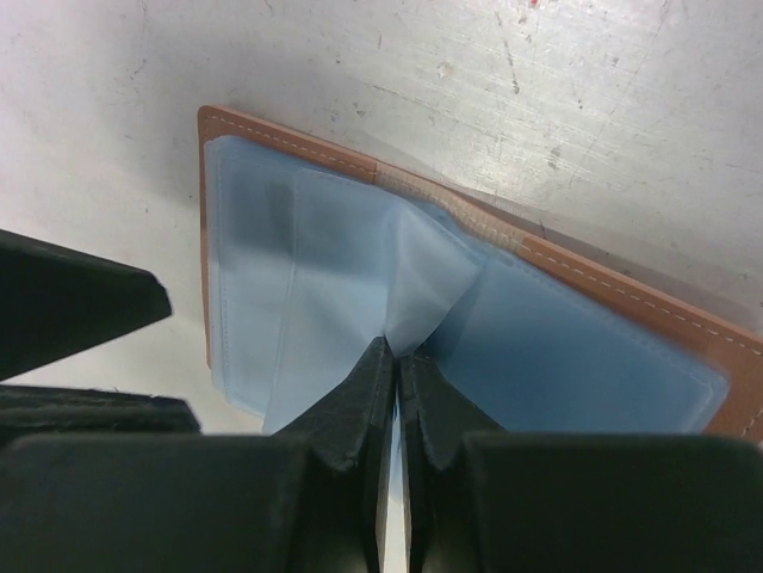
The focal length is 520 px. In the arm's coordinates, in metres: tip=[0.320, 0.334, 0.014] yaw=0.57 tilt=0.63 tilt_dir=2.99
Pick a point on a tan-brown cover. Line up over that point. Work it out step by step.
Tan-brown cover: pixel (762, 367)
Going straight down, the gripper lands at: (405, 339)
Error right in the picture ≈ 0.085 m
Error up in the picture ≈ 0.022 m (measured in the arm's xy plane; from this camera angle, the point appears below the landing spot)
Picture right, in the arm's axes = (cos(yaw), sin(yaw)) = (cos(0.57), sin(0.57)) = (0.842, 0.540)
Picture up, in the arm's axes = (-sin(yaw), cos(yaw)) = (-0.540, 0.842)
Move = error right × picture right + error up × picture up = 0.085 × (0.842, 0.540) + 0.022 × (-0.540, 0.842) = (0.060, 0.064) m
Target = tip + move = (0.320, 0.334) + (0.060, 0.064) = (0.380, 0.398) m
Length of the move = √(0.060² + 0.064²) = 0.088 m
Lined up to begin with (within 0.02 m)? 0.088 ≥ 0.02, so no
